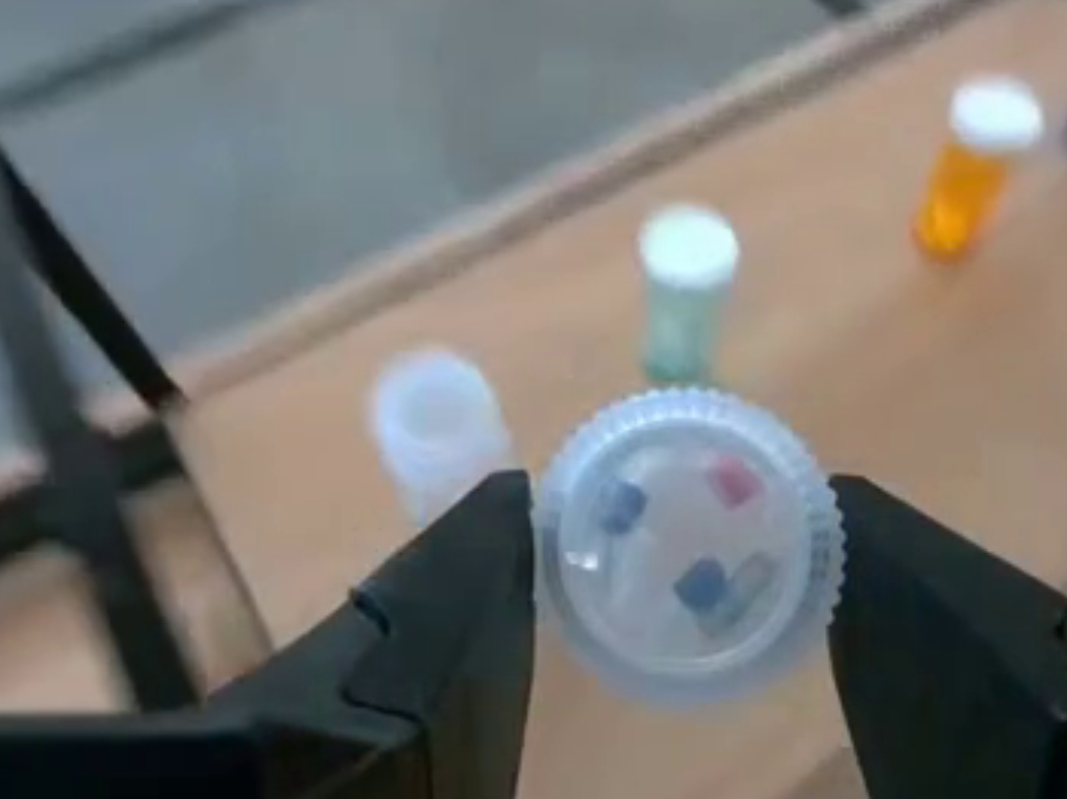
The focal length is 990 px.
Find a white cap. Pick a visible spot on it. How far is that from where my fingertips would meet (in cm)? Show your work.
Where the fingertips would meet: at (695, 525), depth ≈ 11.0 cm
White cap: at (995, 105), depth ≈ 30.3 cm
Ahead = object depth − fingertip depth = 30.3 − 11.0 = 19.3 cm
Right of the fingertips ≈ 11.0 cm
Down from the fingertips ≈ -9.5 cm
Total distance = √(ahead² + right² + down²) = √(19.3² + 11.0² + (-9.5)²) = 24.2 cm
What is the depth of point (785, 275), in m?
0.339
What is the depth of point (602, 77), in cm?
167.0
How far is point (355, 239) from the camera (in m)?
1.476
